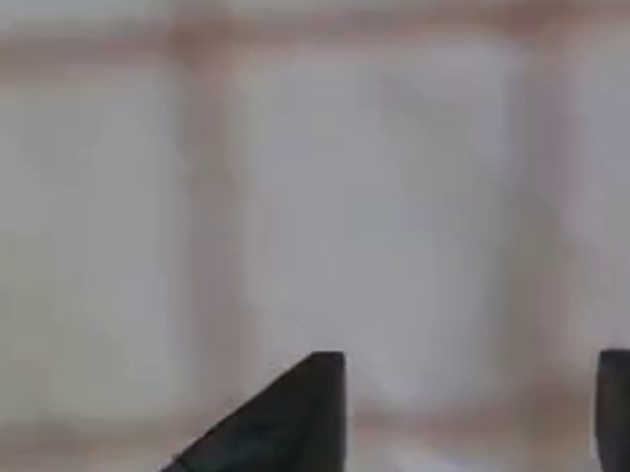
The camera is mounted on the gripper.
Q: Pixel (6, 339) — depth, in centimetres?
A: Around 16.1 cm.
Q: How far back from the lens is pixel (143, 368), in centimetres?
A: Close to 15.9 cm.
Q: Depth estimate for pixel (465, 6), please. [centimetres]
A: 14.2 cm from the camera.
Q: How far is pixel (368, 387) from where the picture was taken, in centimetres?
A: Pixel (368, 387) sits about 15.5 cm away.
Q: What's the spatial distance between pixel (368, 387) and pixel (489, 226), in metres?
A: That's roughly 0.036 m.
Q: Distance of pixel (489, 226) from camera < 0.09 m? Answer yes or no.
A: No.
